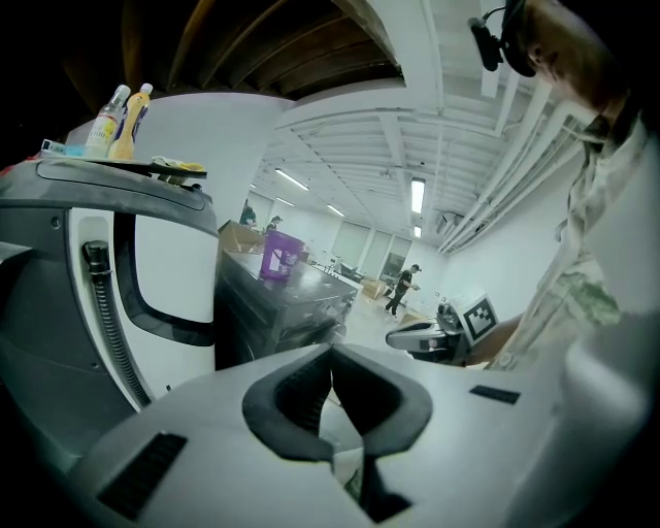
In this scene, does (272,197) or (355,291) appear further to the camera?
(272,197)

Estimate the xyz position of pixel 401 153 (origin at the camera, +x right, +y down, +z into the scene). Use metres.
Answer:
(0.996, -1.588, 1.774)

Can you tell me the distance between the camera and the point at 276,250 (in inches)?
23.26

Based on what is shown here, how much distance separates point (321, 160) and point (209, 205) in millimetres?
3442

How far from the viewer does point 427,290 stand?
4.301 metres

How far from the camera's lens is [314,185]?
456.2 centimetres

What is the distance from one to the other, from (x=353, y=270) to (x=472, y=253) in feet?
10.730

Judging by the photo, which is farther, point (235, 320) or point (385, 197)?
point (385, 197)

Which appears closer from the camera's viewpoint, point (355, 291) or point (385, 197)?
point (355, 291)

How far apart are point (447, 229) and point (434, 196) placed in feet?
4.074

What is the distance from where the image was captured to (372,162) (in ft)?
8.039

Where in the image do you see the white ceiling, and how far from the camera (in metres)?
(361, 135), 1.880 metres

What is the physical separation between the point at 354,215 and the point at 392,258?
6.398 feet

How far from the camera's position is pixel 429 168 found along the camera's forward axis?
1969mm

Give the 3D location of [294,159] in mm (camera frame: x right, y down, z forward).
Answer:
(-888, -2662, 3349)

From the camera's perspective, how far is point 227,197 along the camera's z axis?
136.0 centimetres

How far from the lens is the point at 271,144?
9.414ft

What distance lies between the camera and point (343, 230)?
16.603 ft
